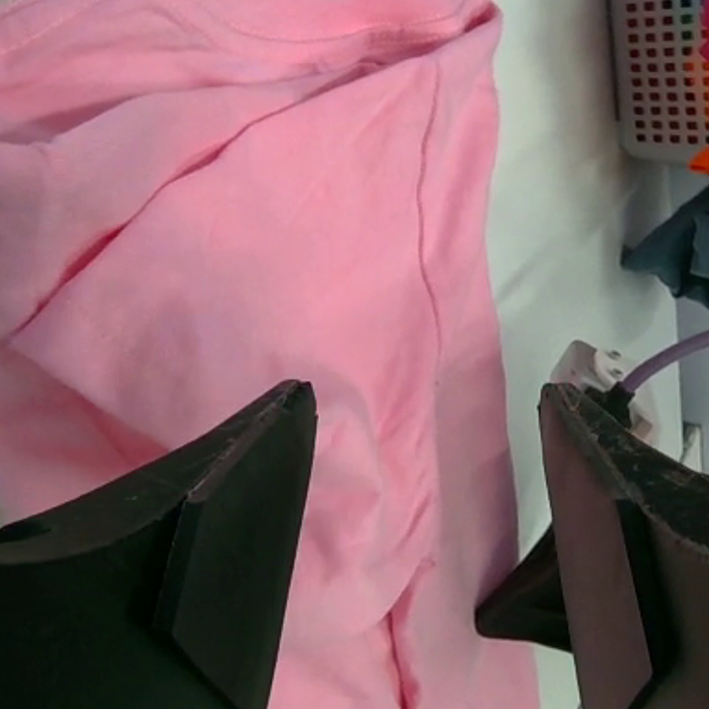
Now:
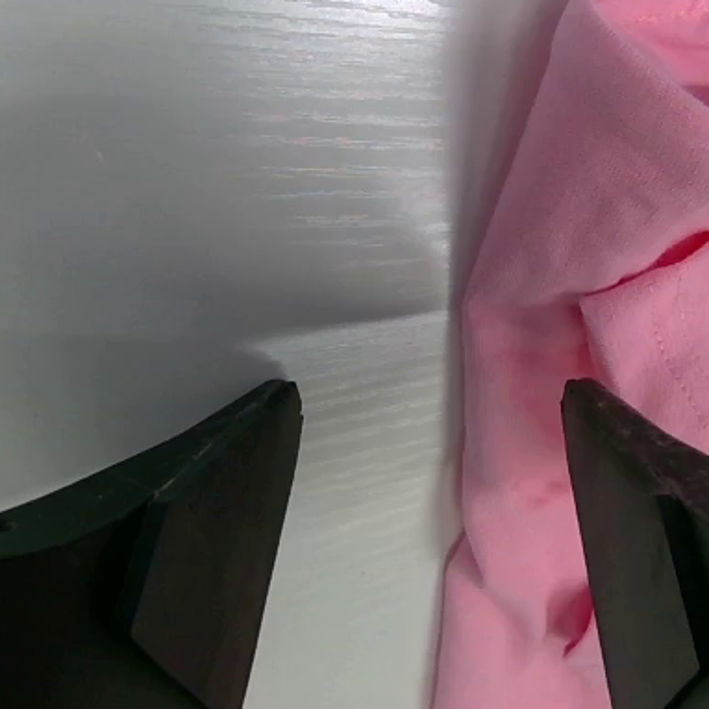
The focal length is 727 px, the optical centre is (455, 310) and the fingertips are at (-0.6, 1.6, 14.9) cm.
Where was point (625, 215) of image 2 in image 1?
out of view
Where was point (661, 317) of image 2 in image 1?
[100, 320]
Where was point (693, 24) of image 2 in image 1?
out of view
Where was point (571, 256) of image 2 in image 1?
out of view
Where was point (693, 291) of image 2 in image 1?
[116, 286]
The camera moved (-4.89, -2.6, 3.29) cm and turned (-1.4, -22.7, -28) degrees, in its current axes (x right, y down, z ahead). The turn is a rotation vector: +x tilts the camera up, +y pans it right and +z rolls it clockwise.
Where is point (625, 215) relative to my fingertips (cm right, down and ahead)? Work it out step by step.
Match in image 1: out of view, so can't triangulate
Depth by eye ≈ 13.3 cm
Right of the camera = (x − centre x) × depth ÷ focal length = (625 − 455) × 13.3 ÷ 727 = 3.1 cm
Down from the camera = (y − centre y) × depth ÷ focal length = (215 − 310) × 13.3 ÷ 727 = -1.7 cm
Offset = (right, down, depth) − fingertips = (3.1, -1.7, 13.3) − (-0.6, 1.6, 14.9) = (3.7, -3.3, -1.6) cm
Would closing now pinch that exact spot? no
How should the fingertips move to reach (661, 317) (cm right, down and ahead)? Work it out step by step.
Match in image 1: (100, 320)
Lens distortion: small
With the camera's turn undone = (100, 320) rotated by (1.4, 22.7, 28) degrees = (439, 216)
Parallax in x = 439 − 661 = -222 px
Pixels from centre = 439 − 455 = -16 px
Depth = (focal length × move right − pixels from centre × move ahead) ÷ parallax = (727 × (-4.89) − (-16) × 3.29) ÷ (-222) = (-3555.03 − (-52.64)) ÷ (-222) = -3502.39 ÷ (-222) = 15.8 cm
Right of the camera = (x − centre x) × depth ÷ focal length = (661 − 455) × 15.8 ÷ 727 = 4.5 cm
Down from the camera = (y − centre y) × depth ÷ focal length = (317 − 310) × 15.8 ÷ 727 = 0.2 cm
Offset = (right, down, depth) − fingertips = (4.5, 0.2, 15.8) − (-0.6, 1.6, 14.9) = (5.1, -1.4, 0.9) cm
Would closing now pinch that exact spot? no
